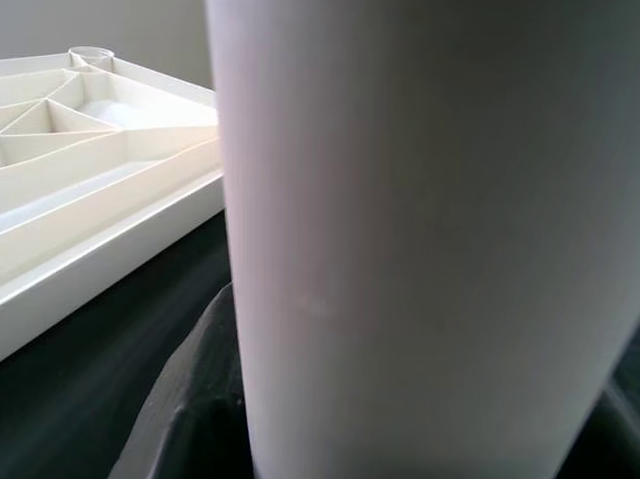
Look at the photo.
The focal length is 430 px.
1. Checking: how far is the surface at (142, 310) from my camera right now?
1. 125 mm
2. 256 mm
2
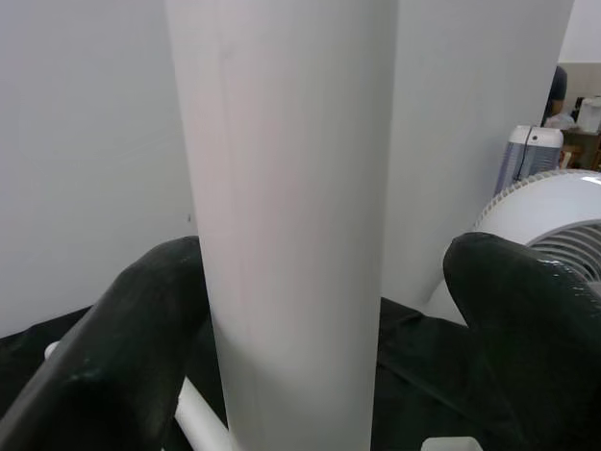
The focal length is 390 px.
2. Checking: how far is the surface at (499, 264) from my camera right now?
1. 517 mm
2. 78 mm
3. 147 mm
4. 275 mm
2
